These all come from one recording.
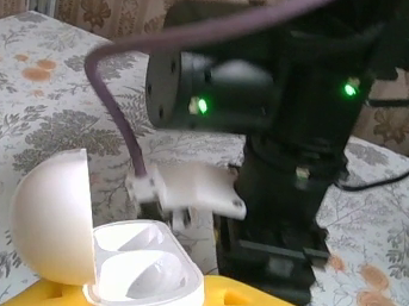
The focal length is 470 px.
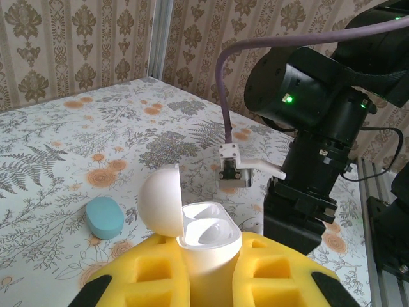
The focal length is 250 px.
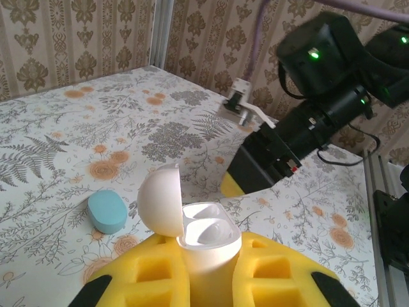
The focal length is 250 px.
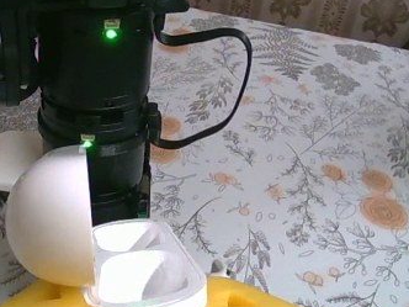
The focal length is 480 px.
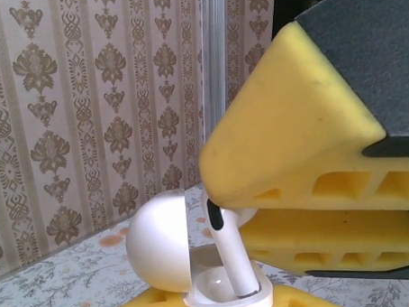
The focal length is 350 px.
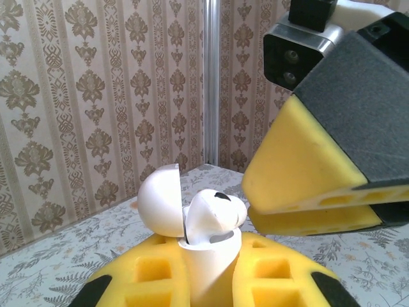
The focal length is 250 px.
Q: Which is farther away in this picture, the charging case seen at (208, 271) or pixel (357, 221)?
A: Pixel (357, 221)
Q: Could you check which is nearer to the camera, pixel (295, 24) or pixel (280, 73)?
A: Pixel (295, 24)
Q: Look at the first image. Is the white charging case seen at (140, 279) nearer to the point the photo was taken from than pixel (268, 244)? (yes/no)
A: Yes
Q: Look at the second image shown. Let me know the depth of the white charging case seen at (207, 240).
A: About 8.0 centimetres
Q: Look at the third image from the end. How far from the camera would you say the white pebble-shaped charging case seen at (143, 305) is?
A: About 7.3 centimetres
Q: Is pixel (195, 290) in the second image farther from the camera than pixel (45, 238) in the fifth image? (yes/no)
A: No
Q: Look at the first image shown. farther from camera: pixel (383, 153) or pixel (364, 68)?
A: Pixel (383, 153)
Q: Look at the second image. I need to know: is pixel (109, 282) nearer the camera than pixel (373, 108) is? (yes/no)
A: Yes
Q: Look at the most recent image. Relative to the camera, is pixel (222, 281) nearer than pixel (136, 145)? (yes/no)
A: Yes
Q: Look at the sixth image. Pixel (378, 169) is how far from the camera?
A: About 6.3 centimetres
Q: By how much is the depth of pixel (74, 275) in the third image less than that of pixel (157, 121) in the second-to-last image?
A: 52.2 centimetres
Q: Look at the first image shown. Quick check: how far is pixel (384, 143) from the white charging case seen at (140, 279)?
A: About 77.8 centimetres
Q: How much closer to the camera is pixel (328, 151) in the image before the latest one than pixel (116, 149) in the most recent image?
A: 59.3 centimetres
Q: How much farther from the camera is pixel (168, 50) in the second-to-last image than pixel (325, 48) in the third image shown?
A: 53.6 centimetres
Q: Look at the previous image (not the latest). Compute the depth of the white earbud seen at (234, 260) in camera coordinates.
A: About 7.8 centimetres
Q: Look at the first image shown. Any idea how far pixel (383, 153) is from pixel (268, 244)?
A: About 49.1 centimetres
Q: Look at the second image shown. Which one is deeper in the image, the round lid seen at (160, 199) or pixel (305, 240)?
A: Pixel (305, 240)
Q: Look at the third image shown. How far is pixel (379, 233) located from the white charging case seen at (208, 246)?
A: About 48.3 centimetres
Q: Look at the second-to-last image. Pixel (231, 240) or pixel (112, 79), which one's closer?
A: Pixel (231, 240)
